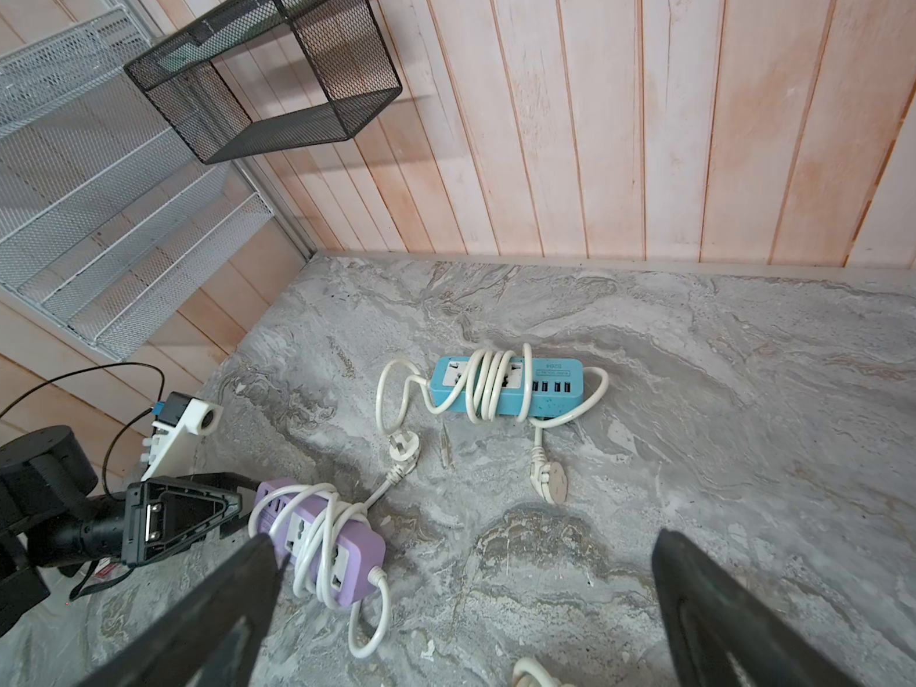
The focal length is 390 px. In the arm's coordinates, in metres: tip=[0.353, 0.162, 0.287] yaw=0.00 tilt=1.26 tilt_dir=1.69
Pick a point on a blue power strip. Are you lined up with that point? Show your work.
Blue power strip: at (557, 373)
Where the gripper would land, going straight down: (605, 684)
Error right in the image ~ 0.009 m (measured parallel to the ground, though from here the point appears left of the landing spot)
Error up in the image ~ 0.228 m
Image right, in the arm's axes = (cos(yaw), sin(yaw)) = (cos(0.00), sin(0.00)) = (1.000, 0.000)
Image up, in the arm's axes = (-sin(yaw), cos(yaw)) = (0.000, 1.000)
Move = error right * image right + error up * image up = 0.009 * (1.000, 0.000) + 0.228 * (0.000, 1.000) = (0.009, 0.228) m
Target = tip + move = (0.353, 0.162) + (0.009, 0.228) = (0.362, 0.390) m
Distance to move = sqrt(0.009**2 + 0.228**2) = 0.228 m
Lined up (within 0.02 m)? 0.228 >= 0.02, so no
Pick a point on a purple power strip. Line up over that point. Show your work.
Purple power strip: at (360, 543)
Where the gripper would land, going straight down: (605, 684)
Error right in the image ~ -0.188 m
Error up in the image ~ 0.090 m
Image right, in the arm's axes = (cos(yaw), sin(yaw)) = (cos(0.00), sin(0.00)) = (1.000, 0.000)
Image up, in the arm's axes = (-sin(yaw), cos(yaw)) = (0.000, 1.000)
Move = error right * image right + error up * image up = -0.188 * (1.000, 0.000) + 0.090 * (0.000, 1.000) = (-0.188, 0.090) m
Target = tip + move = (0.353, 0.162) + (-0.188, 0.090) = (0.165, 0.252) m
Distance to move = sqrt((-0.188)**2 + 0.090**2) = 0.208 m
Lined up before moving (within 0.02 m)? 0.208 >= 0.02, so no
